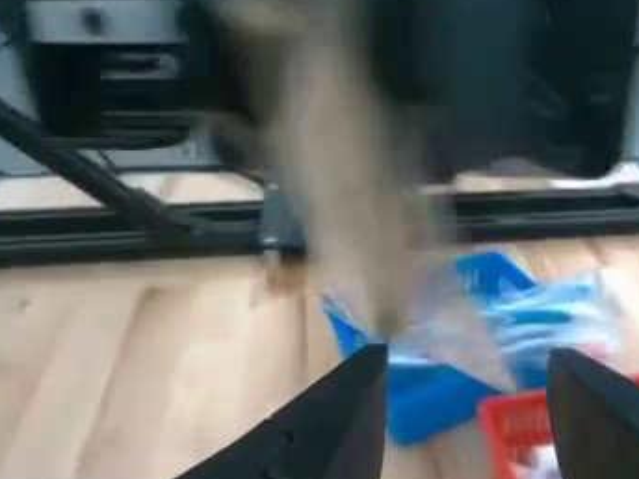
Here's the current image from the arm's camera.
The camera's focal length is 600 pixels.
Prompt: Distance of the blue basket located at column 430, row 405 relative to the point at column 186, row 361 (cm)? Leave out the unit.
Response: 19.3

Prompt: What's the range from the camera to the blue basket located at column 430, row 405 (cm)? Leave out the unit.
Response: 36.3

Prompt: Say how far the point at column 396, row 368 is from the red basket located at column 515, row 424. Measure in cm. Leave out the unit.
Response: 8.2

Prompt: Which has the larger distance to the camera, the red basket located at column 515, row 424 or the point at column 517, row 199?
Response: point at column 517, row 199

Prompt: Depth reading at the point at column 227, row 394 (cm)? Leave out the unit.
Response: 43.2

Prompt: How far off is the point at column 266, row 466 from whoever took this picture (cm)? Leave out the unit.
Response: 6.4

